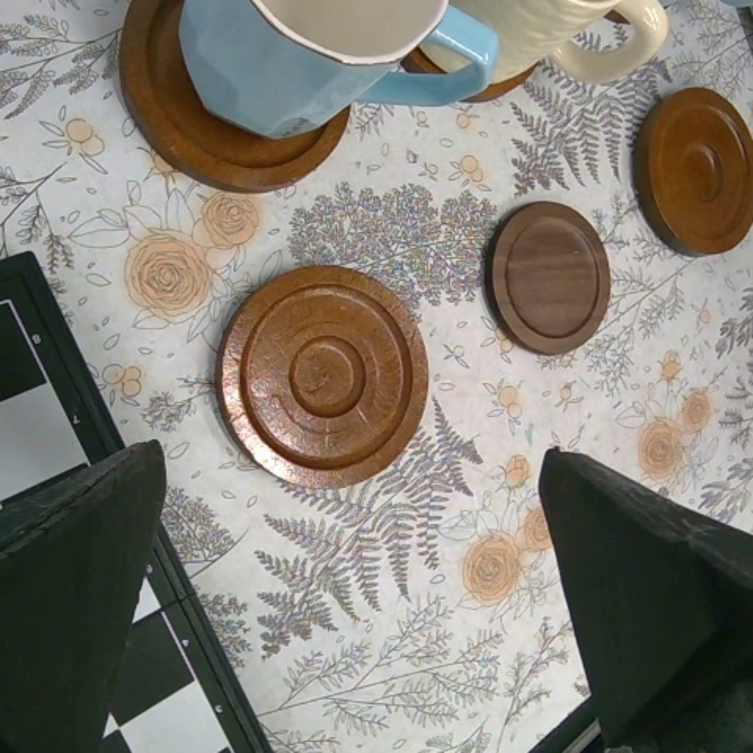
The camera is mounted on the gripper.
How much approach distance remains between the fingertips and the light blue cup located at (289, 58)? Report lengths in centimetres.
Approximately 14.1 cm
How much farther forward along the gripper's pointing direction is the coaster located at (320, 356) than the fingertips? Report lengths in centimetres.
Approximately 14.4 cm
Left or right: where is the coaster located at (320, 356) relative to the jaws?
Left
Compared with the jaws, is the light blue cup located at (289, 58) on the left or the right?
Left
